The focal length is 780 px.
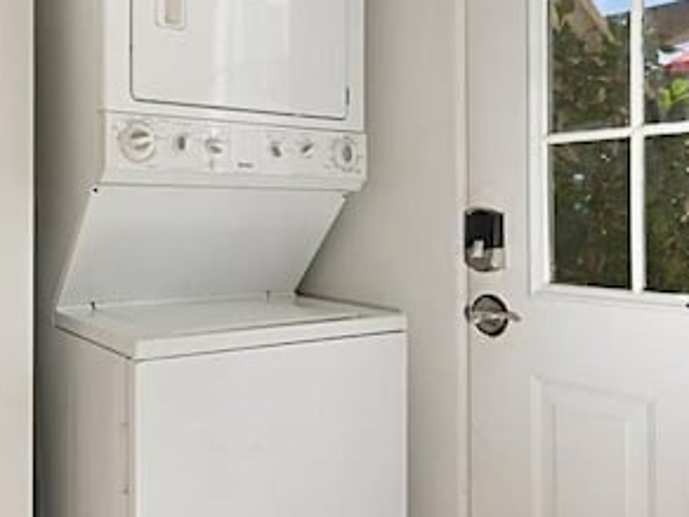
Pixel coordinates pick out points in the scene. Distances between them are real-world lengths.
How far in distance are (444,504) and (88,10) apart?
1.41m

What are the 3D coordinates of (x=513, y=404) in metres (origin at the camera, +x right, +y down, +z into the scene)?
(0.36, 0.32, 1.82)

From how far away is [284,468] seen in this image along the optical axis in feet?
5.66

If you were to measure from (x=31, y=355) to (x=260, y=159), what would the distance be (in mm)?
672

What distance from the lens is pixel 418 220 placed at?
1.98 metres

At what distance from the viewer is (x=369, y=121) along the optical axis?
2108 millimetres

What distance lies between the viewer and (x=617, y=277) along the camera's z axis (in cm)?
167

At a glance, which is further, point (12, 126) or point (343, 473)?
point (343, 473)

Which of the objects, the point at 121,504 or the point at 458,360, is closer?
the point at 121,504

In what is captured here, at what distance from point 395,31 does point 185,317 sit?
0.90 m

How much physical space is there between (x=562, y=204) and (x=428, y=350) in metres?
0.48

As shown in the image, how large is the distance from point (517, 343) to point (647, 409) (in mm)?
298

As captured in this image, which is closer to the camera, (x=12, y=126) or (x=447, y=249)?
(x=12, y=126)

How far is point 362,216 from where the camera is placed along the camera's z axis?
215cm

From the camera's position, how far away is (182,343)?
5.08 ft

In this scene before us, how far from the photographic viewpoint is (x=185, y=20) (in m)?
1.66

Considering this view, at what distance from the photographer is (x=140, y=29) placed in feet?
5.23

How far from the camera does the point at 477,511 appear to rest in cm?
191

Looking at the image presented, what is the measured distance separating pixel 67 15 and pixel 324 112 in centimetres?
65

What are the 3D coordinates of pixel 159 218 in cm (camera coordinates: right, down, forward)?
(-43, -9, 178)

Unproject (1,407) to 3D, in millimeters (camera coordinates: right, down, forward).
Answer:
(-715, 311, 1556)
